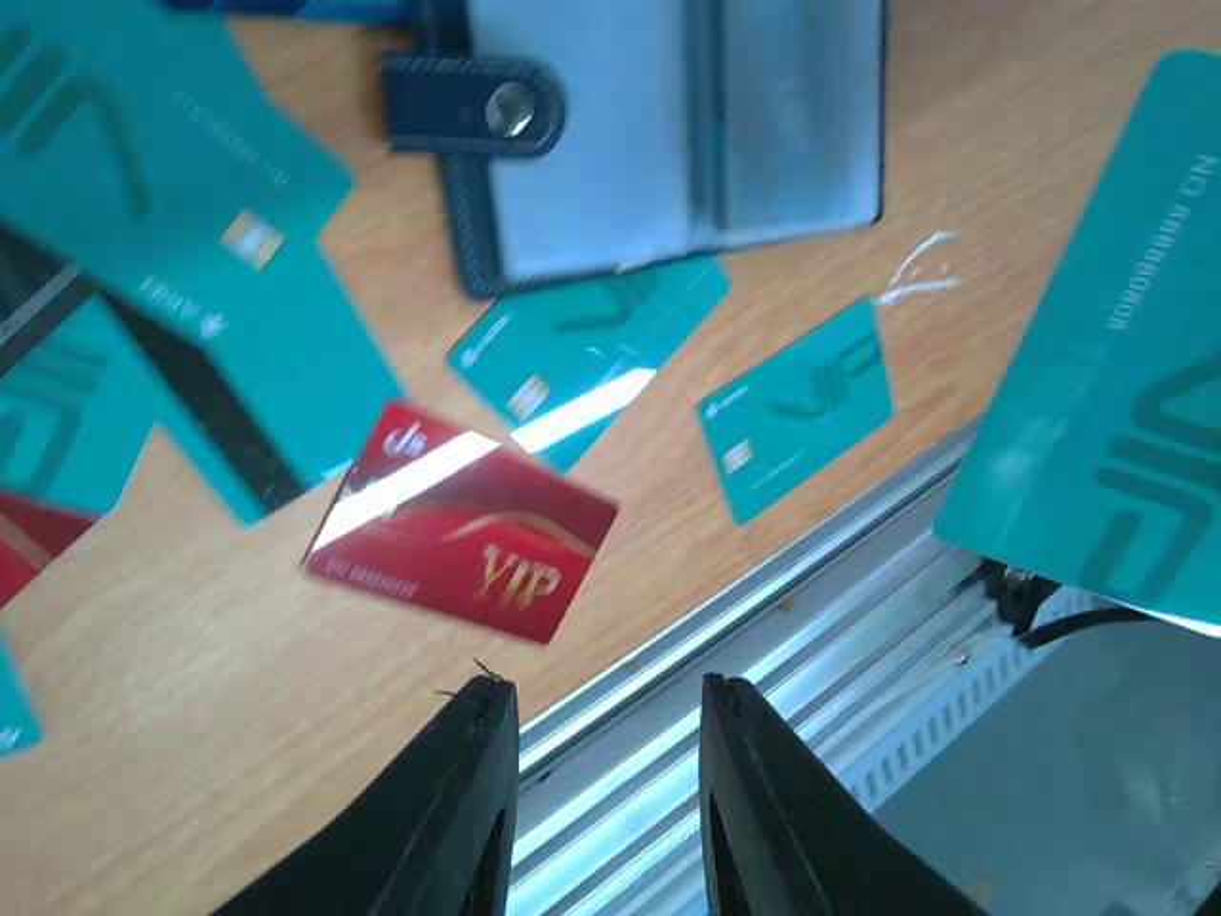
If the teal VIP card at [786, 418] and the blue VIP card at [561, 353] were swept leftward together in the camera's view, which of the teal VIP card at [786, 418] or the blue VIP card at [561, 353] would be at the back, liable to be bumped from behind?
The teal VIP card
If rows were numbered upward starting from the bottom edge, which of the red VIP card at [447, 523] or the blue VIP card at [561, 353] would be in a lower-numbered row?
The red VIP card
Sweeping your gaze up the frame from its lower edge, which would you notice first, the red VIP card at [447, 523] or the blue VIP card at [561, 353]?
The red VIP card
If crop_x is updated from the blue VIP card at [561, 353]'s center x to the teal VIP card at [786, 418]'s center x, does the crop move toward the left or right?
Right
